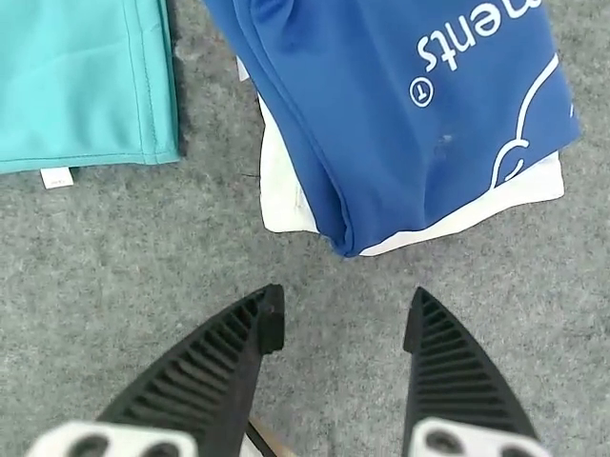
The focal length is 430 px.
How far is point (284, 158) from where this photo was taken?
0.197 m

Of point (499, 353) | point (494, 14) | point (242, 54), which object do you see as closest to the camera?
point (242, 54)

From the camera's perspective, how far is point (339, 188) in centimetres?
15.8

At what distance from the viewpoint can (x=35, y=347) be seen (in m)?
0.232

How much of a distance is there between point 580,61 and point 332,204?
0.732 feet

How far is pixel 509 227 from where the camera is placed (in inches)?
10.88

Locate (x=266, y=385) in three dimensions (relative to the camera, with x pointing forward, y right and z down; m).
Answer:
(0.254, -0.028, 0.092)

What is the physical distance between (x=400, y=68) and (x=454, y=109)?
0.031 metres

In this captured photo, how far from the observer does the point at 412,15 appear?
0.580 feet

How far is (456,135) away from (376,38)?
0.179 ft

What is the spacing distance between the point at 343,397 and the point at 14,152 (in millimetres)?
223

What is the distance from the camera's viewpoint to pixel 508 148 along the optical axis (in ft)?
0.641

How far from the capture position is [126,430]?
0.240 feet

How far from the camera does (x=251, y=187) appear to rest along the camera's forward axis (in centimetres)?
24.6

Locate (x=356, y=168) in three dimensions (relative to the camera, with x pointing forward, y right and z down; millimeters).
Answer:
(162, 16, -23)

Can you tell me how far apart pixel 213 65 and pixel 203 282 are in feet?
0.399

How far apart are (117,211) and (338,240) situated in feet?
0.435

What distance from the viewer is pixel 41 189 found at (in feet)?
0.749

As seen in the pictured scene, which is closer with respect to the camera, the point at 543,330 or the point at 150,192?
the point at 150,192

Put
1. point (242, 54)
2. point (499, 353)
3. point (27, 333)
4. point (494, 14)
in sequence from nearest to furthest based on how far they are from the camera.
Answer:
point (242, 54), point (494, 14), point (27, 333), point (499, 353)

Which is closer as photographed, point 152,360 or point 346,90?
point 346,90

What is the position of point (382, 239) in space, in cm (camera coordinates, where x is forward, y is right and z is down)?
(18.0, 2.9, 0.4)

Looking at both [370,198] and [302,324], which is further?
[302,324]
